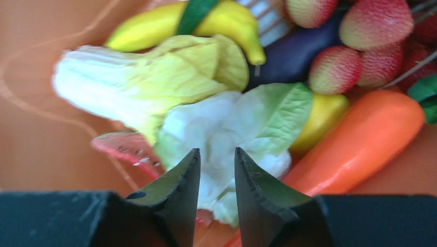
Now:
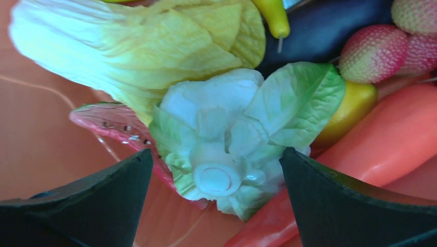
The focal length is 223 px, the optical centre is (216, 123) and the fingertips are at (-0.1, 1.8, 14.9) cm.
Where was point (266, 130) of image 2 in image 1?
[243, 140]
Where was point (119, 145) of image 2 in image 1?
[132, 166]
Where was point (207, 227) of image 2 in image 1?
[212, 243]
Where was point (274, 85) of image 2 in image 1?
[247, 102]
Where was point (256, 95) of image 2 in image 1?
[232, 111]
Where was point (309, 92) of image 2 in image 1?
[275, 105]
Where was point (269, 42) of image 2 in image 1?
[251, 69]
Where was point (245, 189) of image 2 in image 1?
[231, 195]
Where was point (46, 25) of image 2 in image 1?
[79, 73]
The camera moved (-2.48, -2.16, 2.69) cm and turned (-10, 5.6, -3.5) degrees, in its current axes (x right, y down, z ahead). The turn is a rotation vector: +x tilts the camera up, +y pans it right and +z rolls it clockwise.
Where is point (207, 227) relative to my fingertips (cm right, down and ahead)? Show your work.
In image 1: (212, 243)
Lens distortion: small
Without the rotation = (212, 243) rotated by (10, -5.6, 3.5) degrees = (185, 196)
Disparity in y = 196 - 227 = -31 px
Pixels from centre = 196 - 123 = 73 px
Depth = (focal length * move down - pixels from centre * move ahead) / disparity = (223 * (-2.16) - 73 * 2.69) / (-31) = (-481.68 - 196.37) / (-31) = -678.05 / (-31) = 21.9 cm
Right of the camera = (x - centre x) * depth / focal length = (207 - 216) * 21.9 / 223 = -0.9 cm
Down from the camera = (y - centre y) * depth / focal length = (227 - 123) * 21.9 / 223 = 10.2 cm
Offset = (right, down, depth) - fingertips = (-0.9, 10.2, 21.9) - (-0.1, 1.8, 14.9) = (-0.8, 8.4, 7.0) cm
Would the fingertips close on that exact spot? no
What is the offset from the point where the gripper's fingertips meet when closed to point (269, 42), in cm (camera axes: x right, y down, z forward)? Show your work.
In image 1: (251, 69)
Lens distortion: small
Without the rotation = (251, 69) rotated by (10, -5.6, 3.5) degrees = (235, 28)
Disparity in x = 235 - 269 = -34 px
Pixels from centre = 235 - 216 = 19 px
Depth = (focal length * move right - pixels from centre * move ahead) / disparity = (223 * (-2.48) - 19 * 2.69) / (-34) = (-553.04 - 51.11) / (-34) = -604.15 / (-34) = 17.8 cm
Right of the camera = (x - centre x) * depth / focal length = (269 - 216) * 17.8 / 223 = 4.2 cm
Down from the camera = (y - centre y) * depth / focal length = (42 - 123) * 17.8 / 223 = -6.5 cm
Offset = (right, down, depth) - fingertips = (4.2, -6.5, 17.8) - (-0.1, 1.8, 14.9) = (4.3, -8.3, 2.9) cm
Would the fingertips close on that exact spot? no
